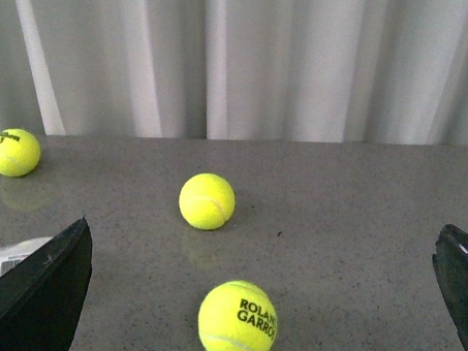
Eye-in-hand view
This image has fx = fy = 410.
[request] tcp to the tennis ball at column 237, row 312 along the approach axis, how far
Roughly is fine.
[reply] Close to 0.14 m.
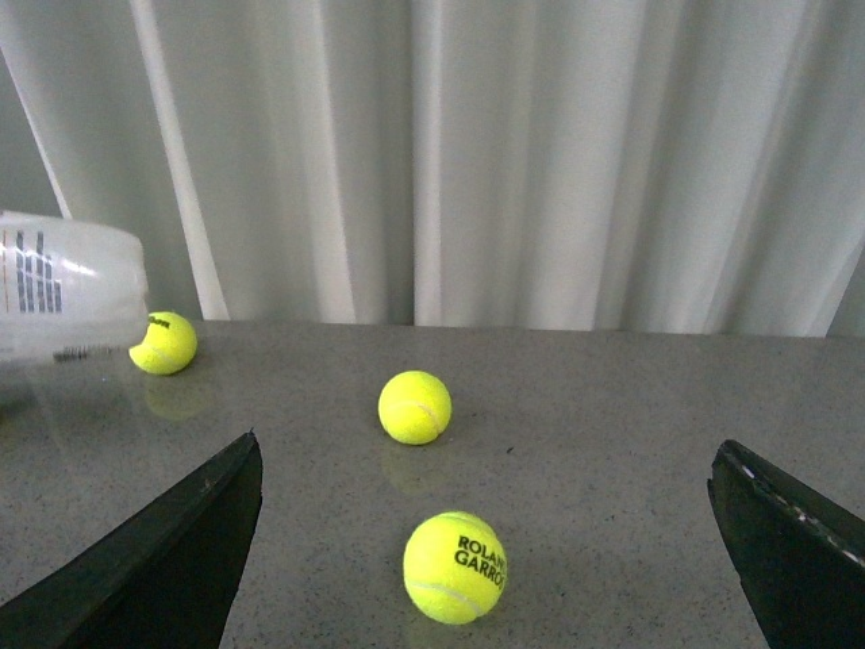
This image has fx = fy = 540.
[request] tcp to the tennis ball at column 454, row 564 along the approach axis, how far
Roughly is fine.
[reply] Close to 0.13 m.
